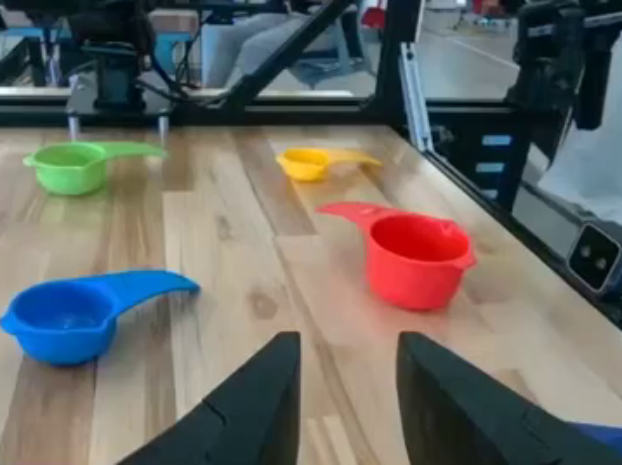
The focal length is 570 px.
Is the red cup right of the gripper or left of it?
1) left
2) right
2)
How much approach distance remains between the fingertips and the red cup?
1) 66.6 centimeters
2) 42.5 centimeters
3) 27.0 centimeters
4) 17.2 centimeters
3)
